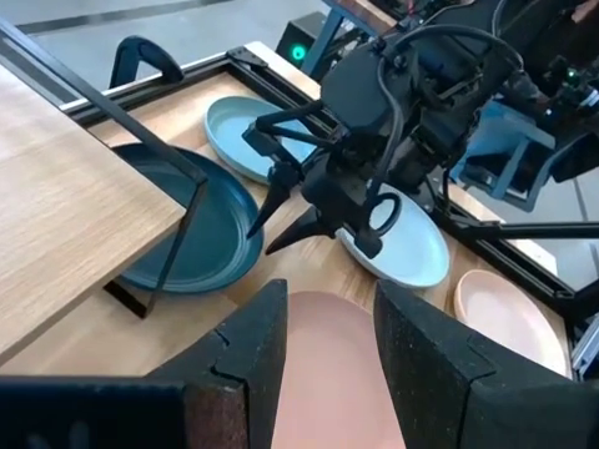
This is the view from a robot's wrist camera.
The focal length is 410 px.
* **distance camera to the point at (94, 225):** 22.9 centimeters.
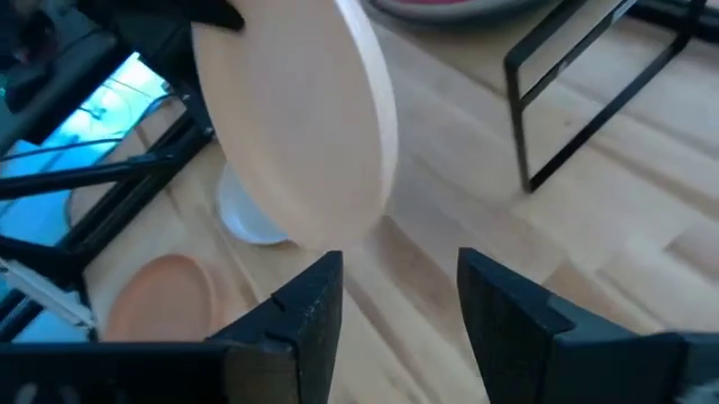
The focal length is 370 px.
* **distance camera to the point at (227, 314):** 43.3 centimeters.
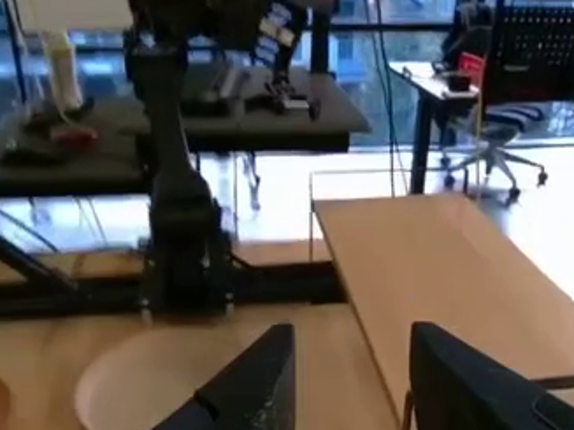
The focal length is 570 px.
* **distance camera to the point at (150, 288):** 73.3 centimeters.
